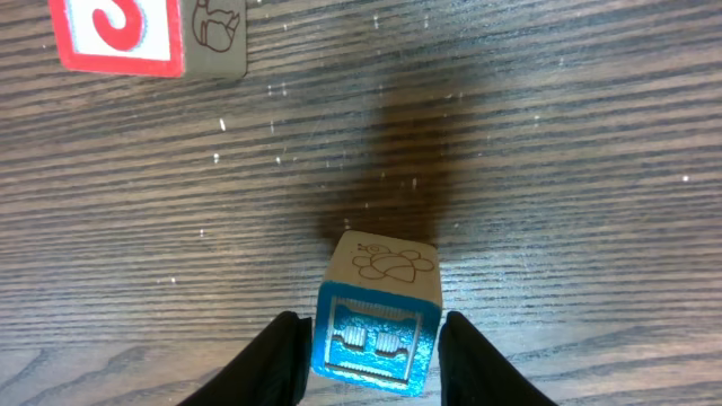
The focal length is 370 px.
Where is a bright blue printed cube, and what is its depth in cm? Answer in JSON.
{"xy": [379, 294], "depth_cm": 8.4}
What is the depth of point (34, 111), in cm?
11.8
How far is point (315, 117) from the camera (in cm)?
10.6
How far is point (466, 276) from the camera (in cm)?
11.5
